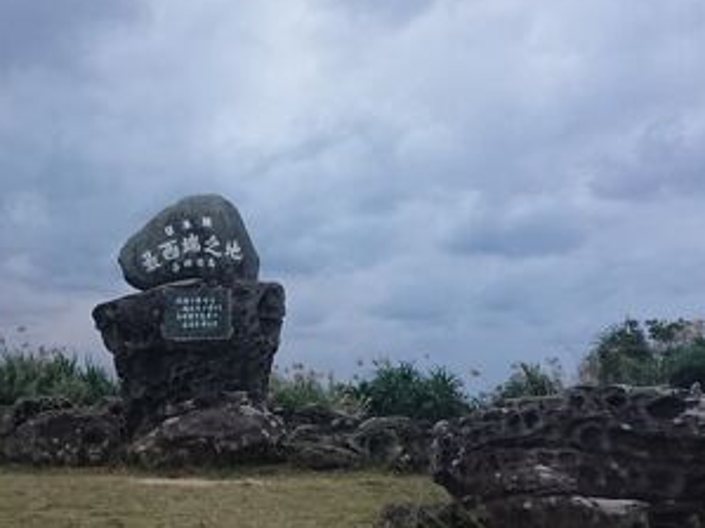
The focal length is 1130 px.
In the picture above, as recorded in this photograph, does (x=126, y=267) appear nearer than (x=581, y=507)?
No

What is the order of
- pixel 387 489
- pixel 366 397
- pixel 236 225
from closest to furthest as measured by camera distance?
pixel 387 489 → pixel 236 225 → pixel 366 397

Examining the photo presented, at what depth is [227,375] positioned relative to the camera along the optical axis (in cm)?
1151

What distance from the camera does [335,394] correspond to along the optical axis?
15.2m

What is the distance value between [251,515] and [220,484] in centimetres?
183

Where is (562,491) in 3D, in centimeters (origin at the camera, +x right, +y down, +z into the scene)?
(94, 103, 517)

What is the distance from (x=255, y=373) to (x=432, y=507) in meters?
6.07

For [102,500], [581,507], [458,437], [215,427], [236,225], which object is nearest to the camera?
[581,507]

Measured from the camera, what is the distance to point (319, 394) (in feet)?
49.1

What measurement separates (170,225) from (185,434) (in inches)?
107

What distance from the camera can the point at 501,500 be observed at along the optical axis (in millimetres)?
5087

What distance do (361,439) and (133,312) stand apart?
2.85m

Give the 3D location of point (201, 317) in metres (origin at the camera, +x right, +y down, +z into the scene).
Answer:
(-1.55, 0.54, 11.51)

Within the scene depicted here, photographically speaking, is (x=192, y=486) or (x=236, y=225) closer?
(x=192, y=486)

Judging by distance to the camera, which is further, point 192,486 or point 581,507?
point 192,486

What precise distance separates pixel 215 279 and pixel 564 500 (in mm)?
7427

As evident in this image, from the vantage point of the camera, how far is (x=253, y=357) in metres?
11.6

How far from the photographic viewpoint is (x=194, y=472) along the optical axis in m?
9.84

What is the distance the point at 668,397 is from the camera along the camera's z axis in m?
5.52

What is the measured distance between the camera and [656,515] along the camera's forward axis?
5170mm

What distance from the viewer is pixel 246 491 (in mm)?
8019

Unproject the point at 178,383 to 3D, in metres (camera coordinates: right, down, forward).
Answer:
(-1.79, 1.22, 11.48)

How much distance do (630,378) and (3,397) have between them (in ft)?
29.3
